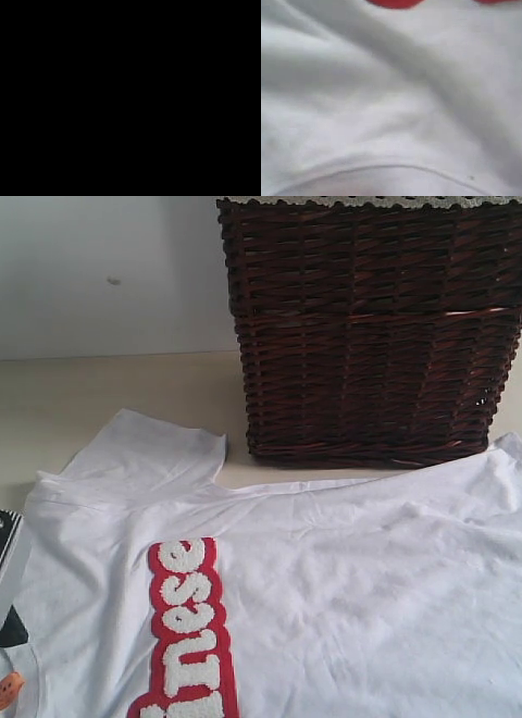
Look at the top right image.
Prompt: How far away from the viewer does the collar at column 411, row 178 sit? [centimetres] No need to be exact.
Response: Approximately 18 centimetres

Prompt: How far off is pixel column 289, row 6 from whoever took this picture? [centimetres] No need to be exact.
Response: Approximately 19 centimetres

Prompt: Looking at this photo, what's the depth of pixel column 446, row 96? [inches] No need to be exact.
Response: Approximately 8 inches

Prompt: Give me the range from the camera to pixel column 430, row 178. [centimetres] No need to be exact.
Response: Approximately 18 centimetres

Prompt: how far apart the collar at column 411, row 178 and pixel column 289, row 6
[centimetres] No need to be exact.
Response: Approximately 9 centimetres

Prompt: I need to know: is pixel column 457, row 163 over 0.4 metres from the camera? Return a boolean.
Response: False

